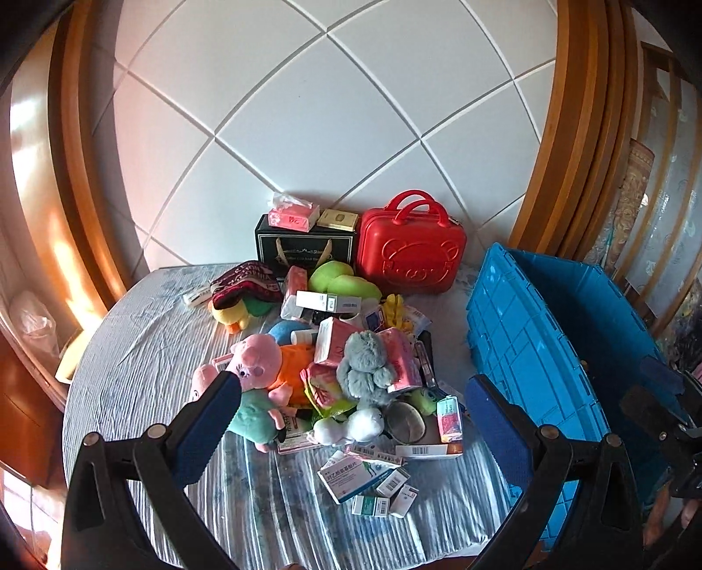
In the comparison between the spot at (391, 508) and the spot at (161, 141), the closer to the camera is the spot at (391, 508).
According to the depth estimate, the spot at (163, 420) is 43.5 cm from the camera.
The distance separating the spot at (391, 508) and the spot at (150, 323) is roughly 76.3 cm.
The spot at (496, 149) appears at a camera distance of 71.6 cm.
